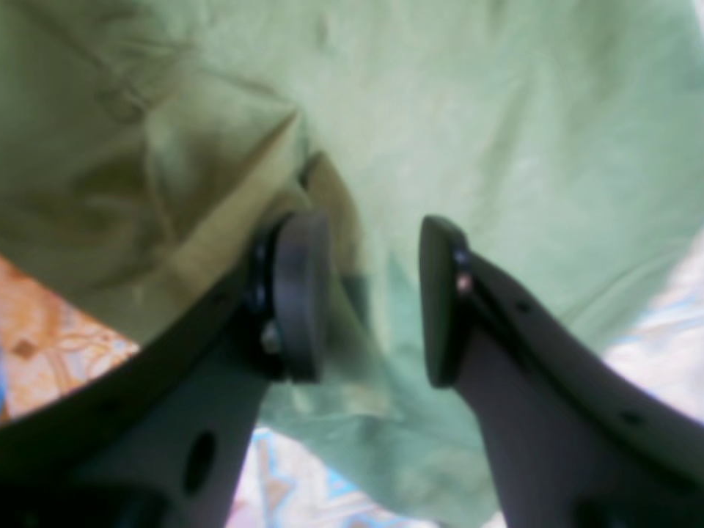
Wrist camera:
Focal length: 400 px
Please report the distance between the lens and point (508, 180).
186 millimetres
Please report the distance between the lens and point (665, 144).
198 millimetres
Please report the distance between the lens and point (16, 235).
156 millimetres
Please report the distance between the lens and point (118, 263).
162 millimetres
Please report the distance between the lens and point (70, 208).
157 millimetres
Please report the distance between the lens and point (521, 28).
179 millimetres
